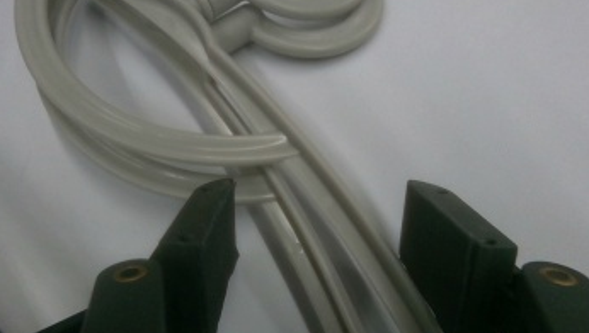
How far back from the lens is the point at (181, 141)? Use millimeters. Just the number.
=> 88
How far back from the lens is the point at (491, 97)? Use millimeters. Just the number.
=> 141
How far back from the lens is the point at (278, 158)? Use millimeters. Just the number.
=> 91
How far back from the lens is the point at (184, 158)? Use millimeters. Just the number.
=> 88
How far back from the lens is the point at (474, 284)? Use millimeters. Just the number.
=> 68
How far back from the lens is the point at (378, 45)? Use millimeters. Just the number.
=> 148
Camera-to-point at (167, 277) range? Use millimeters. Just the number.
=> 63
